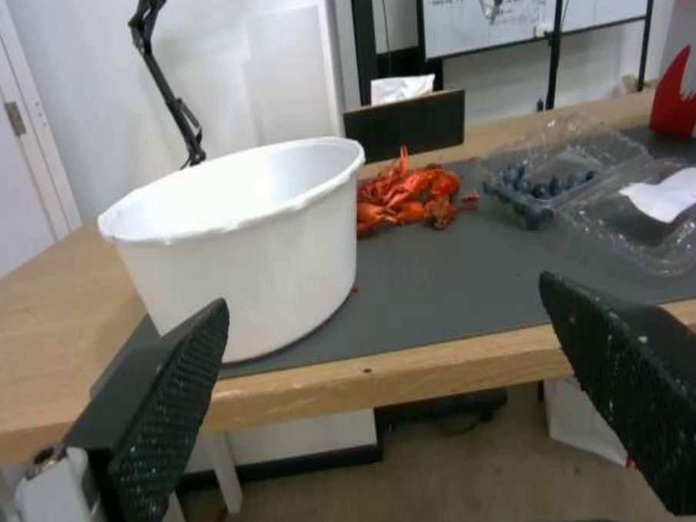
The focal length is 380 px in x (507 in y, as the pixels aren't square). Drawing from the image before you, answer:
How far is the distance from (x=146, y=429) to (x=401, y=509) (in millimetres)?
1140

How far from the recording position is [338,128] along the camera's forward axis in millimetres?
828

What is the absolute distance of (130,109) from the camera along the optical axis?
844 mm

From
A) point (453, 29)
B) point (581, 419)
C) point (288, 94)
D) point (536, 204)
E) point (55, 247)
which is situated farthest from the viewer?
point (453, 29)

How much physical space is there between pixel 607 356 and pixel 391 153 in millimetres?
655

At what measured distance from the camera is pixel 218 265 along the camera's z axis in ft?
0.80

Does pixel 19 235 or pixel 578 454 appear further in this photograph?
pixel 578 454

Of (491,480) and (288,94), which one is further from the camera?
(491,480)

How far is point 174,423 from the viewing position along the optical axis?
86 mm

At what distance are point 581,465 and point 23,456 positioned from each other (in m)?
1.27

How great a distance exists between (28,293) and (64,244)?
17.5cm

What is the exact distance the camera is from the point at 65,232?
0.77 meters

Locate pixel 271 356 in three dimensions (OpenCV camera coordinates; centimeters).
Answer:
(-6.0, 5.5, 29.0)

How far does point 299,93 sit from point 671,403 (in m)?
0.80

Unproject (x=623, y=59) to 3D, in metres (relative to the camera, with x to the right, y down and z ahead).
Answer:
(1.939, -1.064, 2.591)

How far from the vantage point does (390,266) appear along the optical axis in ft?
1.23

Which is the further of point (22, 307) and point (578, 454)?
point (578, 454)

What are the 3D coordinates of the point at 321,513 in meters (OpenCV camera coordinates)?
(-0.077, 0.560, 1.095)

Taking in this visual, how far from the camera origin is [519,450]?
3.752 feet

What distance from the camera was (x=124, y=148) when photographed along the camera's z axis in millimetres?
872

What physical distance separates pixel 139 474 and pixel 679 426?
104 mm

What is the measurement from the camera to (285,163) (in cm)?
43.7

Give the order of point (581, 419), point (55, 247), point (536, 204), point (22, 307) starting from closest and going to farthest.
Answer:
point (536, 204), point (22, 307), point (55, 247), point (581, 419)
